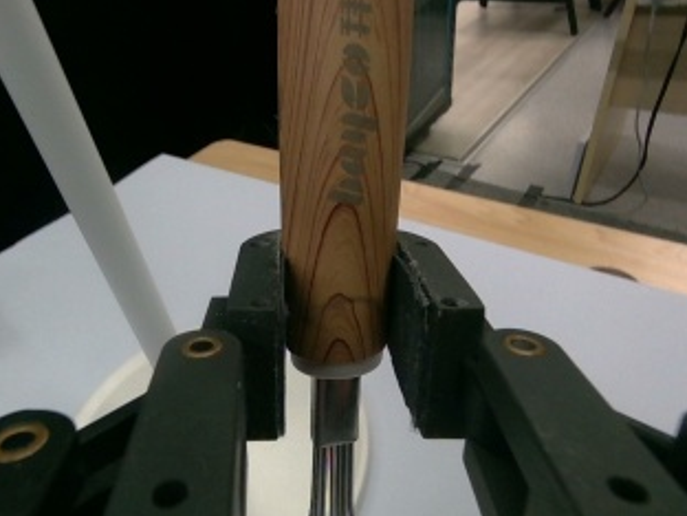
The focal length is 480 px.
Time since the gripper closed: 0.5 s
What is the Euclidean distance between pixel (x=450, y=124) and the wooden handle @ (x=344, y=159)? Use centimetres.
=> 230 cm.
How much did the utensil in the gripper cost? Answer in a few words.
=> Can't tell from the photo.
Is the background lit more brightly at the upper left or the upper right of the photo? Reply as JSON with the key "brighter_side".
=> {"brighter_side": "upper right"}
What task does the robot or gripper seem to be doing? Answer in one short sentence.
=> It seems to be holding a utensil upright by its handle over a table.
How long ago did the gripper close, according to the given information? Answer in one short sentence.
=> The gripper closed 0.5 s ago.
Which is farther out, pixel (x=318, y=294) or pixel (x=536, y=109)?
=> Pixel (x=536, y=109).
